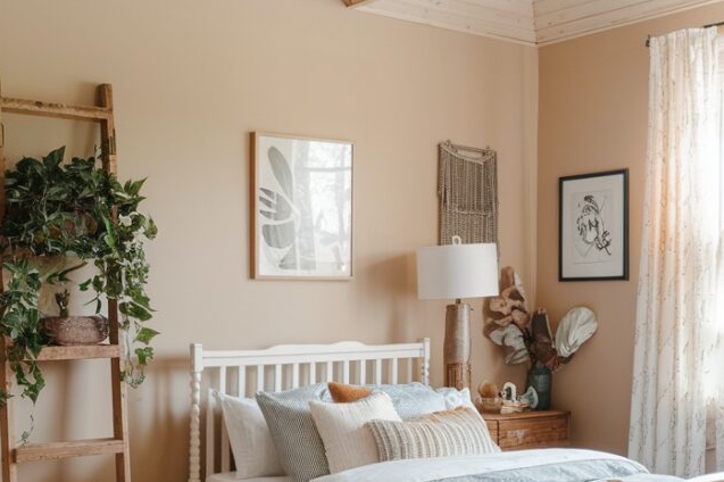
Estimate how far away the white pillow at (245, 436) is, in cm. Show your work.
Opposite edges: (236, 396), (257, 478)
Actual size ≈ 33.5 cm
Size in pixels = √((257 − 236)² + (478 − 396)²) = 85 px
Focal length ≈ 1050 px
Distance = focal length × actual size / size in pixels = 1050 × 33.5 / 85 = 413.8 cm
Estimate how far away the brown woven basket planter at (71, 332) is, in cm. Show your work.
Opposite edges: (43, 331), (108, 329)
Actual size ≈ 23.7 cm
Size in pixels = √((108 − 43)² + (331 − 329)²) = 65 px
Distance = focal length × actual size / size in pixels = 1050 × 23.7 / 65 = 382.8 cm
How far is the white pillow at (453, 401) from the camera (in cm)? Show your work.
Opposite edges: (430, 412), (475, 407)
Actual size ≈ 19.5 cm
Size in pixels = √((475 − 430)² + (412 − 407)²) = 45 px
Distance = focal length × actual size / size in pixels = 1050 × 19.5 / 45 = 455.0 cm
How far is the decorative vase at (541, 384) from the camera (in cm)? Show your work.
Opposite edges: (539, 364), (539, 410)
Actual size ≈ 24.1 cm
Size in pixels = 410 − 364 = 46 px
Distance = focal length × actual size / size in pixels = 1050 × 24.1 / 46 = 550.1 cm
